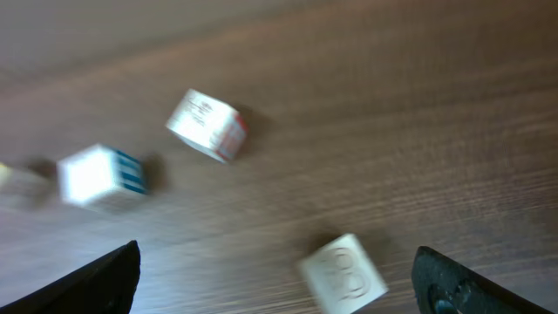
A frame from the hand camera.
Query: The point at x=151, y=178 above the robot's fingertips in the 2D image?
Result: Yes
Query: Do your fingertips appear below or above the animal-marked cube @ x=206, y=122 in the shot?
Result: Below
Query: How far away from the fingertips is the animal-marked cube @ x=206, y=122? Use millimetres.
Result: Roughly 105 millimetres
